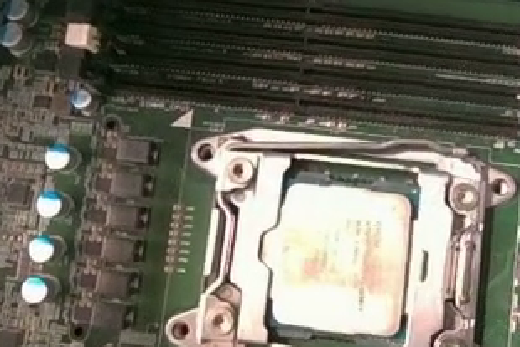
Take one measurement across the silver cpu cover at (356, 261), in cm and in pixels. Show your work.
Actual size ≈ 8.2 cm
Endpoints: (209, 248), (478, 272)
Size in pixels = sqrt((478 - 209)^2 + (272 - 248)^2) = 270 px
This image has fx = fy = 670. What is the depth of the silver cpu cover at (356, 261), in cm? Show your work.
Depth = focal length * actual size / size in pixels = 670 * 8.2 / 270 = 20.3 cm
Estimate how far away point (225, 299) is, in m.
0.20
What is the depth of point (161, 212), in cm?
21.1
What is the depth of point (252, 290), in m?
0.20
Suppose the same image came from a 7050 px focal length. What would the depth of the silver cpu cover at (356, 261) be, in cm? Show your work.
Depth = focal length * actual size / size in pixels = 7050 * 8.2 / 270 = 214.1 cm
